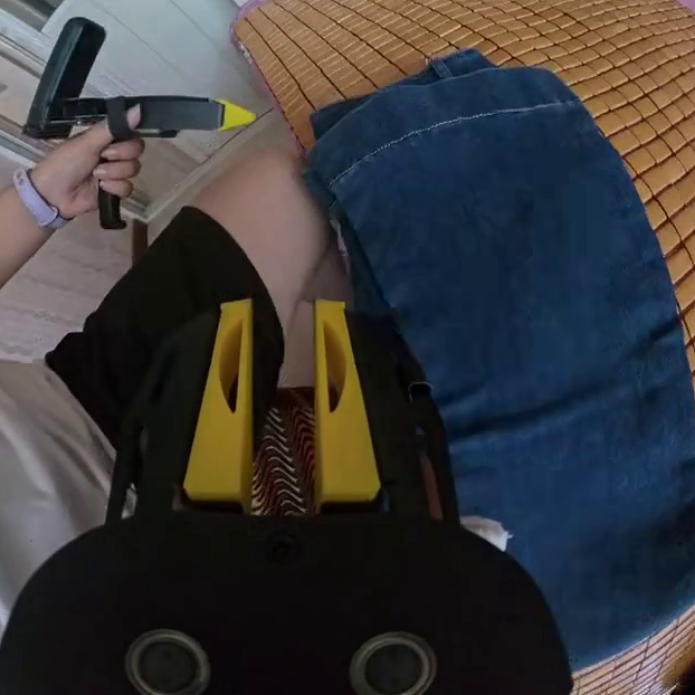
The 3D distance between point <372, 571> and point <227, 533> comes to 1.0 inches.
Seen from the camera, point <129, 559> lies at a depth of 1.6 inches.
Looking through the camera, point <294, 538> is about 2.0 inches away.
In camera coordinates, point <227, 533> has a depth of 1.9 inches.
